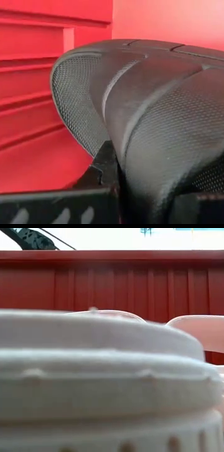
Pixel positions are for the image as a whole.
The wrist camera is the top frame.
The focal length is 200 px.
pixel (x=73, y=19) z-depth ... 7.0 inches
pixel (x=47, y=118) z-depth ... 7.1 inches
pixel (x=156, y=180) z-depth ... 2.5 inches
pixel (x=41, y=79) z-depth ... 6.6 inches
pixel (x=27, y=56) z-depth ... 6.0 inches
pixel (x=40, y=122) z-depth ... 6.9 inches
